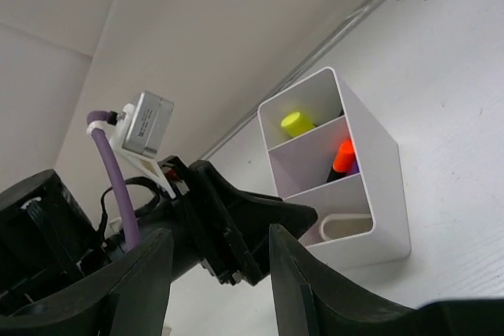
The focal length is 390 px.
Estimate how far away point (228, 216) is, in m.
0.269
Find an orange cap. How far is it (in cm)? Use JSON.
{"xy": [345, 157], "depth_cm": 36.7}
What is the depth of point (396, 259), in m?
0.370
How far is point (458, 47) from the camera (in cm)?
42.6
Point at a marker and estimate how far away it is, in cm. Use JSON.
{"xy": [295, 123], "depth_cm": 40.6}
